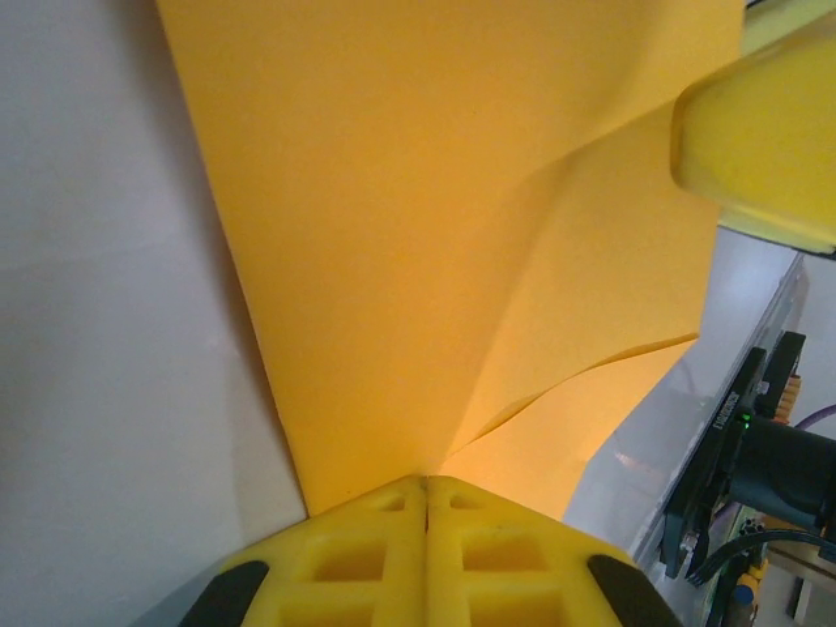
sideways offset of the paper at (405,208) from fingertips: 0.3 cm left
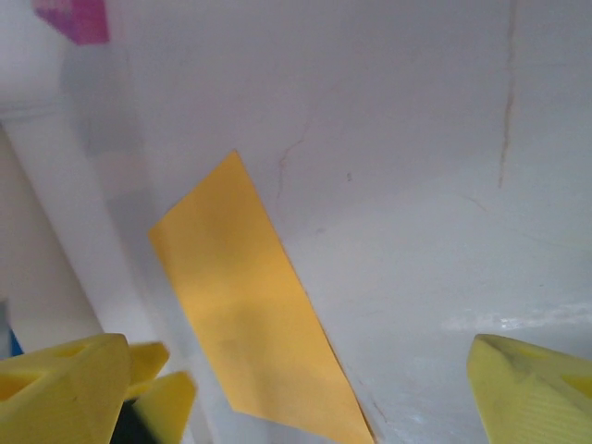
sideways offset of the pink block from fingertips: 16.7 cm left
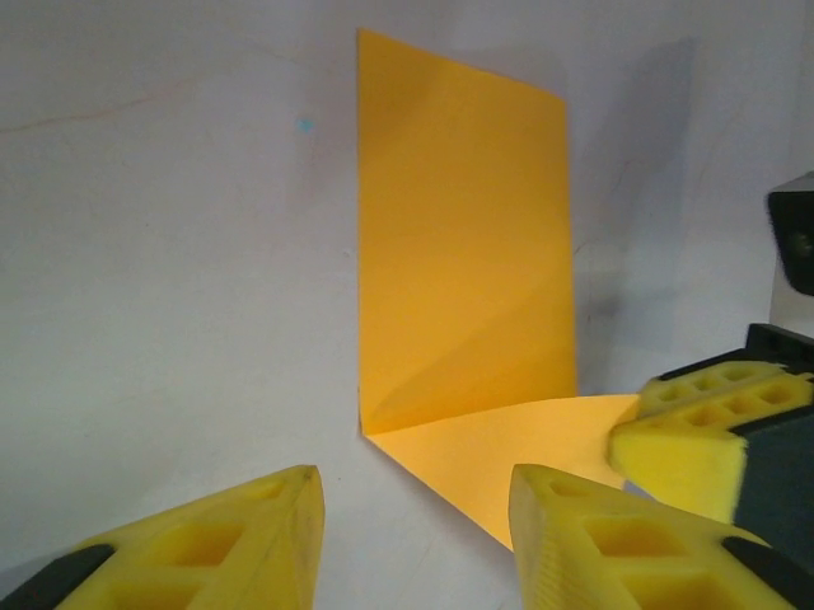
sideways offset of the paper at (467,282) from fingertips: 1.7 cm right
